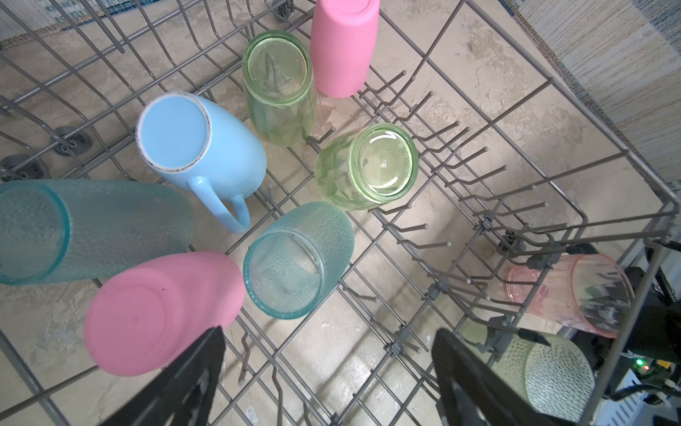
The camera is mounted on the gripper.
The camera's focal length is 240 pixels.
- Answer left or right: which side of the light-blue mug is the hand on in the photo?
- Right
- To get the light-blue mug to the pink-orange cup, which way does it have to go in the frame: down or up?
- Down
- is the pink-orange cup right of my fingertips? Reply YES or NO.
- YES
